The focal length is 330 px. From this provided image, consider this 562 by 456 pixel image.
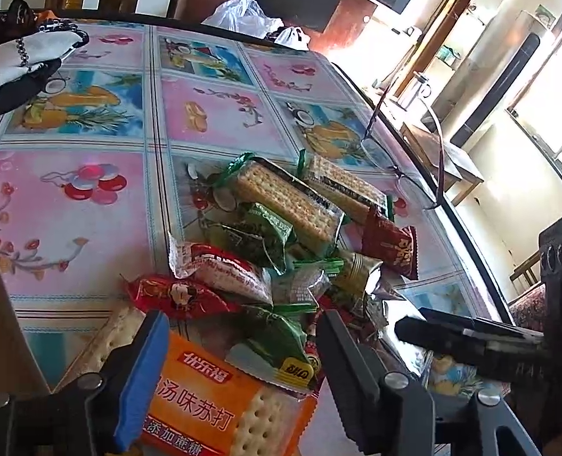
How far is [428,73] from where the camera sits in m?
2.11

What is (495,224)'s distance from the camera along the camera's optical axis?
2556 millimetres

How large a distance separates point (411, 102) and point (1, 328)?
8.102ft

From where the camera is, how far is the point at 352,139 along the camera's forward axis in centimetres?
41.7

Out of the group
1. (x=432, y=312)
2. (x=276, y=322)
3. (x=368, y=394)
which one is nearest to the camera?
(x=368, y=394)

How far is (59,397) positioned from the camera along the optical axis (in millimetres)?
60

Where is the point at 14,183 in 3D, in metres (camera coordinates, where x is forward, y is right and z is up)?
(0.173, -0.185, 0.033)

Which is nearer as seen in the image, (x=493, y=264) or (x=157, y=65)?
(x=157, y=65)

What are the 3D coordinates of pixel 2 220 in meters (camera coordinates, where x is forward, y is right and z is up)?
(0.154, -0.177, 0.005)

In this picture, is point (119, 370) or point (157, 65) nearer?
point (119, 370)

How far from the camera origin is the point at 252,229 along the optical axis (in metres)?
0.21

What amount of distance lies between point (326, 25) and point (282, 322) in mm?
1918

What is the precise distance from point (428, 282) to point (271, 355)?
8.49 inches

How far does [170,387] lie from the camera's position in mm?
133

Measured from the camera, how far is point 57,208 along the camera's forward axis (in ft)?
0.59

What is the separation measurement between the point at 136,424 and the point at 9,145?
24.3 cm

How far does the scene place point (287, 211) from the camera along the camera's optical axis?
24.9 centimetres

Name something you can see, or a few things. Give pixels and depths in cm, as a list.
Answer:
- orange cracker packet (224, 416): 13.5 cm
- table (86, 214): 18.8 cm
